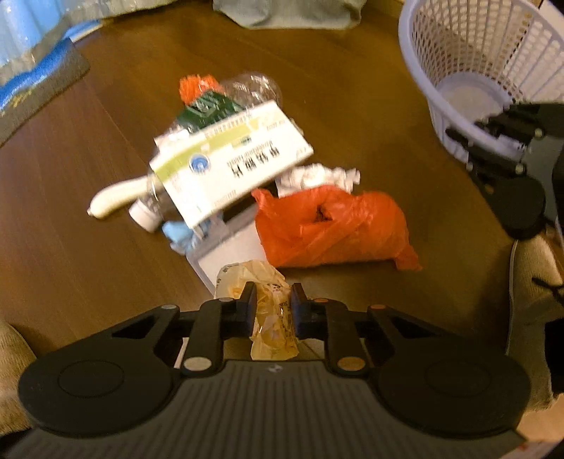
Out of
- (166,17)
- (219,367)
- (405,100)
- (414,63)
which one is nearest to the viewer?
(219,367)

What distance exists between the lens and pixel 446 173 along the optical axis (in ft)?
1.06

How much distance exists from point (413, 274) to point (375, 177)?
12.4 cm

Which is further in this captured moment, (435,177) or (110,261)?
(435,177)

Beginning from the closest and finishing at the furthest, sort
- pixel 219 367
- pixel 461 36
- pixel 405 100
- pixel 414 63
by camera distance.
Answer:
pixel 219 367 < pixel 414 63 < pixel 461 36 < pixel 405 100

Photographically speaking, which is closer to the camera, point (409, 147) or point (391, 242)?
point (391, 242)

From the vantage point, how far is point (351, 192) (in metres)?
0.29

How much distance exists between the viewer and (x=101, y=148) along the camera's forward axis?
292 mm

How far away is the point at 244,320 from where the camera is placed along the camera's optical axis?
99 millimetres

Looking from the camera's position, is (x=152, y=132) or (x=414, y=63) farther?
(x=152, y=132)

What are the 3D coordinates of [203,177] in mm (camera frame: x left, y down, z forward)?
(67, -44, 225)

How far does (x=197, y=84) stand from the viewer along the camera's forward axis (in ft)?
0.94

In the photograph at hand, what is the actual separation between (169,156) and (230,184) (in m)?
0.07

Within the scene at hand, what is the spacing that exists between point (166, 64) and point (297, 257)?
40.6 centimetres

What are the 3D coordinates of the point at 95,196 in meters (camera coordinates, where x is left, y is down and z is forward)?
(0.223, -0.037, 0.265)

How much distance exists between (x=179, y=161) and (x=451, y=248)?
318 mm

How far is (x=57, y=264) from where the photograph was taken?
0.23 m

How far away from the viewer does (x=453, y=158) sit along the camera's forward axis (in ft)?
1.11

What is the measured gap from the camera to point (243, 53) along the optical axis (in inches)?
15.42

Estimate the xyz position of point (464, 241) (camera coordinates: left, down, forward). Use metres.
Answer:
(-0.240, 0.018, 0.281)

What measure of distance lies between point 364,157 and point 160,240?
0.26m

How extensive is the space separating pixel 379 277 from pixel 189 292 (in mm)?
189

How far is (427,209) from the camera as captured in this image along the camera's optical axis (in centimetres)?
29.4
